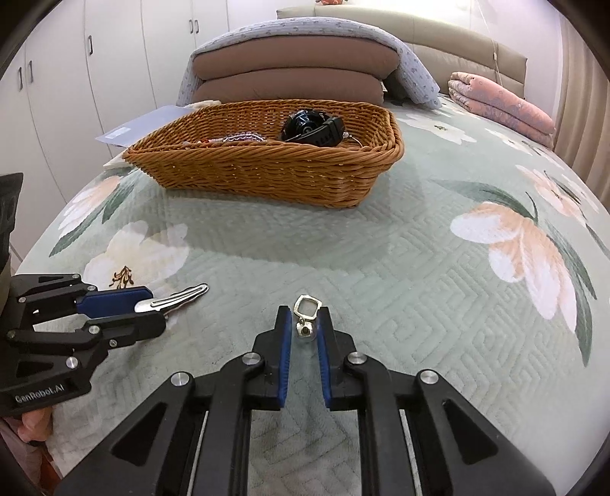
depth of the point at (x=394, y=346) 11.4 cm
depth of the point at (x=236, y=353) 11.6 cm
depth of the point at (x=310, y=297) 13.2 cm
